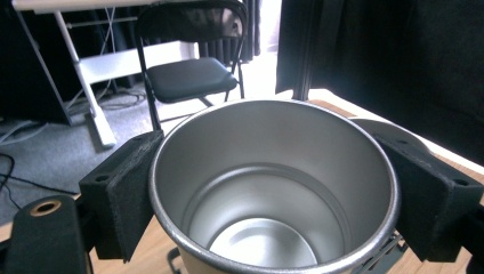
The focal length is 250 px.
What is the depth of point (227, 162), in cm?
12.0
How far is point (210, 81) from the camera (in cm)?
108.8
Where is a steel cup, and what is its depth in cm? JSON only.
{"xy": [274, 188], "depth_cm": 12.9}
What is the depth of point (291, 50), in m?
1.420
